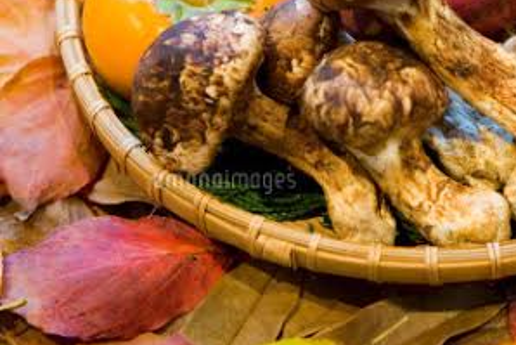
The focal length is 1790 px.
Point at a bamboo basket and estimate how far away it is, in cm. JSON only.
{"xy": [367, 255], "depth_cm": 61.5}
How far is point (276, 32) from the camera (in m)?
0.65
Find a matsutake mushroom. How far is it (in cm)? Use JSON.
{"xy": [452, 49], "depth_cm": 64.9}
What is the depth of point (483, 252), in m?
0.61
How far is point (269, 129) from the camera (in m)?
0.65
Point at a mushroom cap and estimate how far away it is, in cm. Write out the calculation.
Pixel: (196, 87)
Opposite edges: (160, 162), (231, 13)
Apparent size = sqrt((231 - 160)^2 + (162 - 13)^2) = 165 px
Physical size ≈ 5.8 cm
Depth = focal length * physical size / apparent size = 1790 * 5.8 / 165 = 62.9 cm
